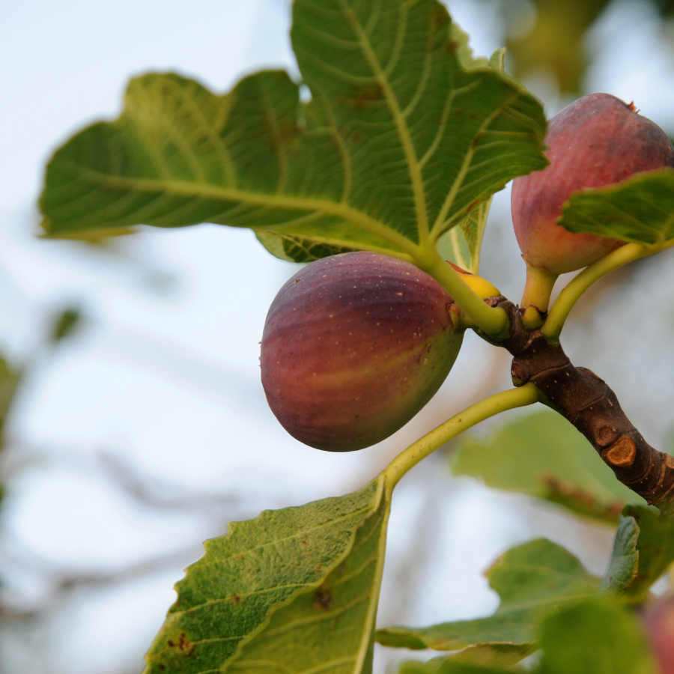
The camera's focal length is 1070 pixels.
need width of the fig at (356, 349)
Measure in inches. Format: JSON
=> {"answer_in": 2}
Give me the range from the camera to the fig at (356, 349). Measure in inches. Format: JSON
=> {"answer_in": 9}
